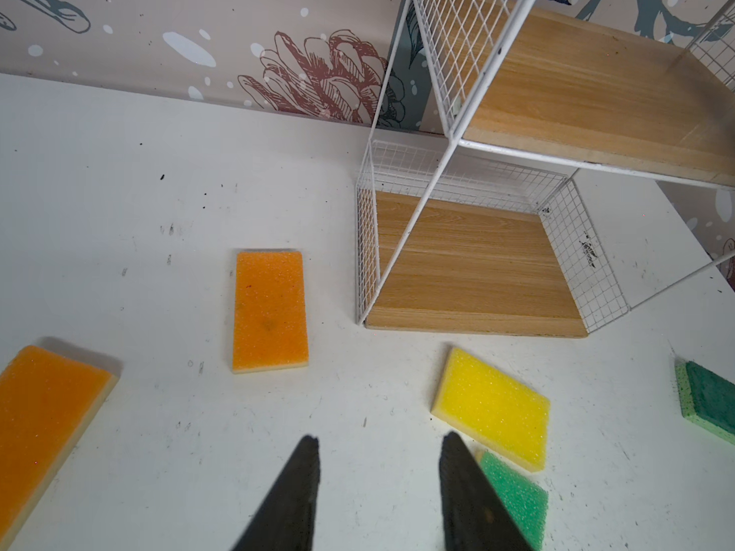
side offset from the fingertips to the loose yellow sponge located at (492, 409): right: 11.8 centimetres
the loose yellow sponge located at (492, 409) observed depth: 34.1 centimetres
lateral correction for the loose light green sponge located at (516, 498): right
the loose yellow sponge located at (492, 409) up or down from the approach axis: down
